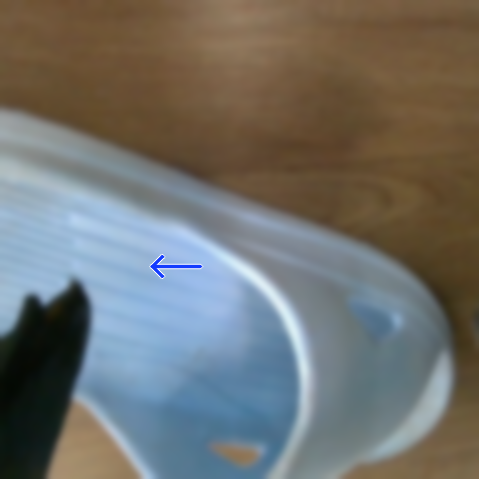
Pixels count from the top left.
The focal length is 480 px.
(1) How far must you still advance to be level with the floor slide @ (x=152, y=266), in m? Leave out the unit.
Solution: 0.04
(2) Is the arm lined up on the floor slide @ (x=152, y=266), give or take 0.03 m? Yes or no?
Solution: no
